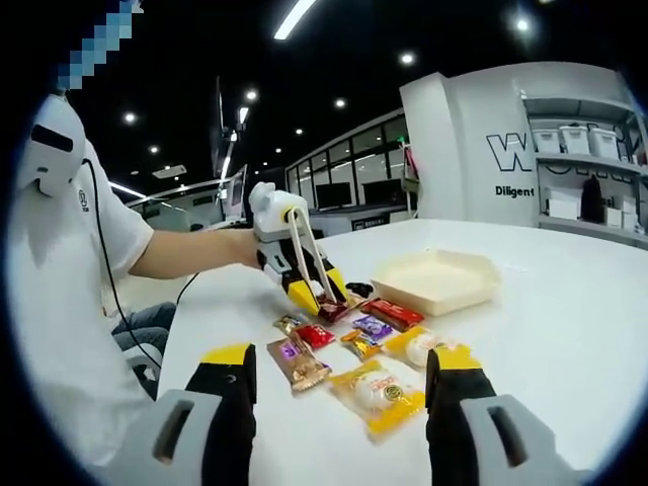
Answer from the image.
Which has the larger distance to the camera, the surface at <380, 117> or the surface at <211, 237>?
surface at <380, 117>
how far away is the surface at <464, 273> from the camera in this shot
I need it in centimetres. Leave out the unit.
32.9
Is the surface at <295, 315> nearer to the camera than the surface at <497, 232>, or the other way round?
surface at <295, 315>
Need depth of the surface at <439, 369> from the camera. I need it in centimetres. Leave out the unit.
7.6
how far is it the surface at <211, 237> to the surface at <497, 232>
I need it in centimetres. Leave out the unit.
87.7
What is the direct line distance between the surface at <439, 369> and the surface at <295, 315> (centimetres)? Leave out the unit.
24.5
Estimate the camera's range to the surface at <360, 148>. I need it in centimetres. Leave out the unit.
404.9
